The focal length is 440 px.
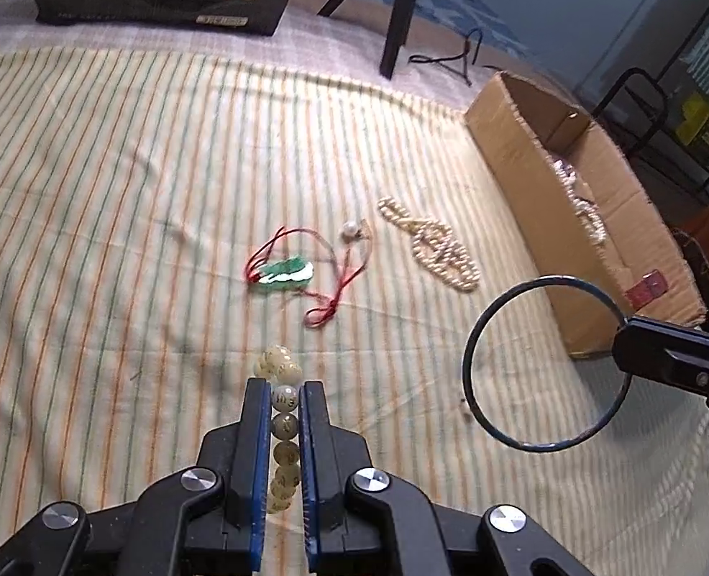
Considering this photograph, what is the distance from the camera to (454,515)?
3.05 inches

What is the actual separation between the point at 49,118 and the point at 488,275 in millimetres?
307

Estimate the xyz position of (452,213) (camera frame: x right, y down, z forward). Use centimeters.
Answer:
(7.2, -5.4, 31.6)

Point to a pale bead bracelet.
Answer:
(283, 425)

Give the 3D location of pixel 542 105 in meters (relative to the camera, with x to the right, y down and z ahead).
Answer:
(0.204, -0.187, 0.410)

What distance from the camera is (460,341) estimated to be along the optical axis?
25.5cm

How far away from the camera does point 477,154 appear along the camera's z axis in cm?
38.2

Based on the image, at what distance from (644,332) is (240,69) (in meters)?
0.320

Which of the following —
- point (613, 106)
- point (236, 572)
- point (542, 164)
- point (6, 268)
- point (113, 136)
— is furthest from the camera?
point (613, 106)

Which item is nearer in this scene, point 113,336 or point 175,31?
point 113,336

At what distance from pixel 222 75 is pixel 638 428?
0.424 metres

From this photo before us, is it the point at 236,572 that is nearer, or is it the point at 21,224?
the point at 236,572

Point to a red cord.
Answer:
(323, 315)

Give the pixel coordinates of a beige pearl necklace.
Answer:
(437, 252)

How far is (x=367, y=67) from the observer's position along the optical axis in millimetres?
408

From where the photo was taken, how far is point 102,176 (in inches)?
8.37

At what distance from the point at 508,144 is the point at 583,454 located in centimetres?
24.2

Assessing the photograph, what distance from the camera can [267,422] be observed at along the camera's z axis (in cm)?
10.0

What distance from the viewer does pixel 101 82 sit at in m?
0.248

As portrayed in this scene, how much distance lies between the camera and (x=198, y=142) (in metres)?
0.254
